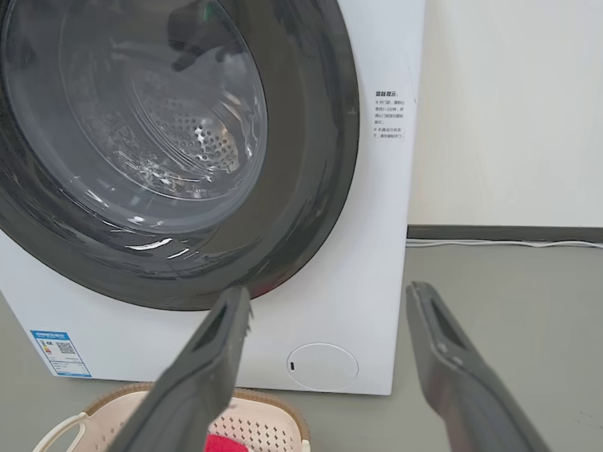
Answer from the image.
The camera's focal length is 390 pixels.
depth at point x=276, y=450	501mm.
range to point x=134, y=2	389mm.
distance from camera to point x=30, y=61	429mm.
